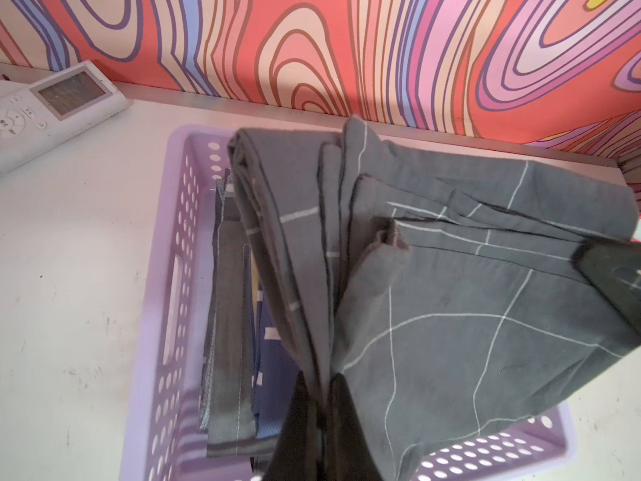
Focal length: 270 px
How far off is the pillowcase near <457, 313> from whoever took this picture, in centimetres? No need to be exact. The camera is 14 cm from the pillowcase near <457, 313>.
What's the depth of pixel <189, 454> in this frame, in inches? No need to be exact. Roughly 8 in from the viewpoint.
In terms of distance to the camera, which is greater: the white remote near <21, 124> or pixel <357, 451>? That would be the white remote near <21, 124>.
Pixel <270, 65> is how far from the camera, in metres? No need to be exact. Around 0.31 m.
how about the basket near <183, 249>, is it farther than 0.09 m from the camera yep
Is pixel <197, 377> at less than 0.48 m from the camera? yep
